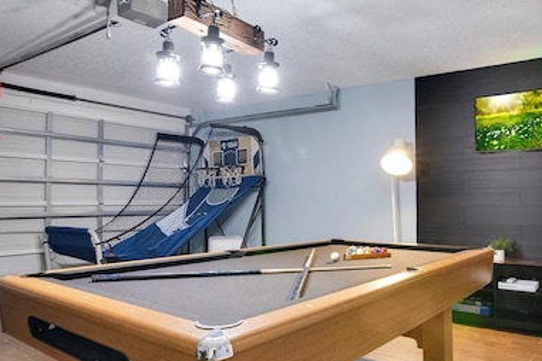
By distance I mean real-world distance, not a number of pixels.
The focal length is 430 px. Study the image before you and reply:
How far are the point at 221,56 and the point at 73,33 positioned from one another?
7.15 ft

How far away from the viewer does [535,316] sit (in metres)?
3.52

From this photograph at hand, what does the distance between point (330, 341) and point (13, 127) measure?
17.0 ft

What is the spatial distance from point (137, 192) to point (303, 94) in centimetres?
272

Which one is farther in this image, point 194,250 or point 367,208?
point 194,250

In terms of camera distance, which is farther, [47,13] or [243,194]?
[243,194]

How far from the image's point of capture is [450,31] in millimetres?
3497

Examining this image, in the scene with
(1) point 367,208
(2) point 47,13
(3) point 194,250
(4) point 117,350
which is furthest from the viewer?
(3) point 194,250

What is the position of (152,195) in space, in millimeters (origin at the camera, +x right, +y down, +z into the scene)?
(-1699, 244, 6567)

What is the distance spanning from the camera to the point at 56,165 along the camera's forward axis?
18.5 ft

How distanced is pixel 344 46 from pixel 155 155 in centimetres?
366

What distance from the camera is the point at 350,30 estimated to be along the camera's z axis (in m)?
3.58

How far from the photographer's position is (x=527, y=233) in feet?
13.0

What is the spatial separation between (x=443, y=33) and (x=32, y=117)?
465cm

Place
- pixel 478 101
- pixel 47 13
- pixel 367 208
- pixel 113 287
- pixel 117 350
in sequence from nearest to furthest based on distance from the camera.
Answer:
pixel 117 350, pixel 113 287, pixel 47 13, pixel 478 101, pixel 367 208

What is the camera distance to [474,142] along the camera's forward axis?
433 centimetres

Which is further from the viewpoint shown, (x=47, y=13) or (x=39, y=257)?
(x=39, y=257)

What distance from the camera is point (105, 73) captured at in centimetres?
511

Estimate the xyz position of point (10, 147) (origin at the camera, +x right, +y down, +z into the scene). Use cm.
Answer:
(-290, -35, 529)

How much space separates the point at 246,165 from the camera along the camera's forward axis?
6.28 m

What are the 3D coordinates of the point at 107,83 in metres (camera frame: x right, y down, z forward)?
(-1.93, -1.14, 5.56)

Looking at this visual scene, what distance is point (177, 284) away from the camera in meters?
1.95

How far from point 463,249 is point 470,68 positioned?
2398mm
